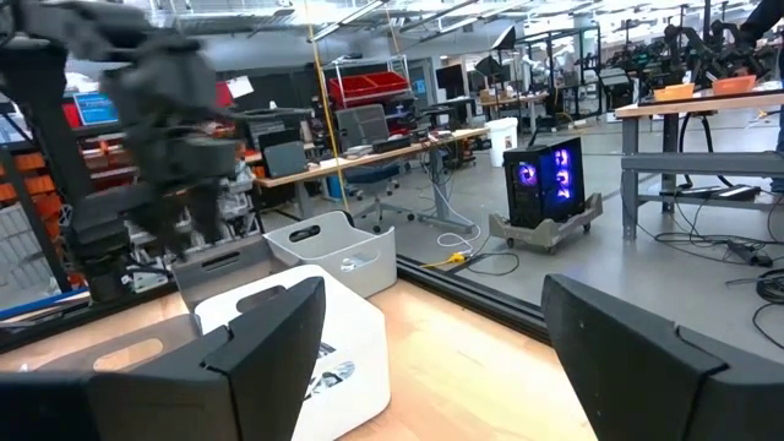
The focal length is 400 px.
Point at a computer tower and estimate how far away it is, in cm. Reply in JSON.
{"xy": [543, 167], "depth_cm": 247.5}
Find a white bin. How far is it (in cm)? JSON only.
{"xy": [322, 243], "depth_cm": 69.3}
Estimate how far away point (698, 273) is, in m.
1.91
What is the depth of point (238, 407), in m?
0.06
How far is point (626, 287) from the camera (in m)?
1.90
